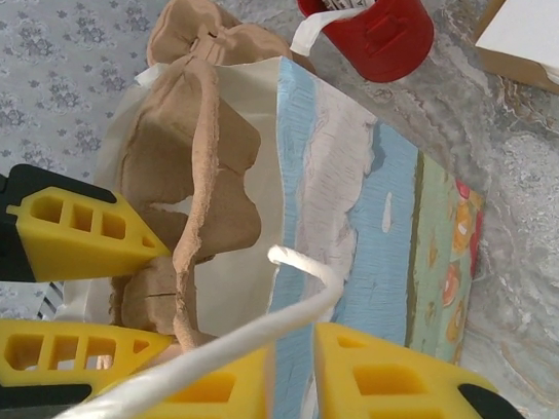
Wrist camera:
Input: Is the red holder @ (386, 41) less than 80 cm from the gripper's fingertips? True or false?
Output: true
